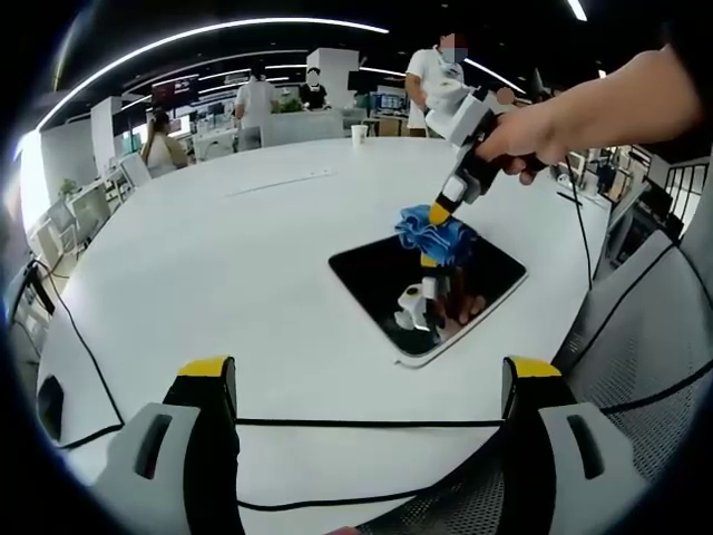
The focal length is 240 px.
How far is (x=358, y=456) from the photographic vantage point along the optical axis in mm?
125

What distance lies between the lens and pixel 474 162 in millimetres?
228

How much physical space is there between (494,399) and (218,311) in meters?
0.289

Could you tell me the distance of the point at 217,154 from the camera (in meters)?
2.072

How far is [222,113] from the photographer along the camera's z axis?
9.656 ft

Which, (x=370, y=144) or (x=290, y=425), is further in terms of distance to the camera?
(x=370, y=144)

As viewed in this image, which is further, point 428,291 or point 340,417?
point 428,291

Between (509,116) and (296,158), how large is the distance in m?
0.807

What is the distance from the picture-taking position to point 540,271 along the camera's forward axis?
12.02 inches

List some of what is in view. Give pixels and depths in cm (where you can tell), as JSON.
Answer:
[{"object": "mesh chair", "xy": [652, 334]}, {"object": "paper cup", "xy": [360, 135], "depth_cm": 98.3}, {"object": "black cable", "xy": [334, 425]}, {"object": "white round table", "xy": [223, 256], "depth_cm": 30.8}, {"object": "crumpled blue cloth", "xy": [430, 235], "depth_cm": 30.4}, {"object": "dark rectangular mirror", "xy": [384, 284]}]

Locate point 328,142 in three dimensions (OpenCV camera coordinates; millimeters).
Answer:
(-198, -664, 1110)

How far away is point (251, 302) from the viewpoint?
0.240m

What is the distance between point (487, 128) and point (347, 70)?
205.68 inches

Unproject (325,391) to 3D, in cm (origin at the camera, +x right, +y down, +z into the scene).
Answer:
(-3.1, 9.8, 16.7)

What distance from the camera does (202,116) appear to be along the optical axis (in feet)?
9.299

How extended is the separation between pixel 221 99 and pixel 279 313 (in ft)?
15.805

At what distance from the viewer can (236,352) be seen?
0.613 feet

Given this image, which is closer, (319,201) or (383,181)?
(319,201)
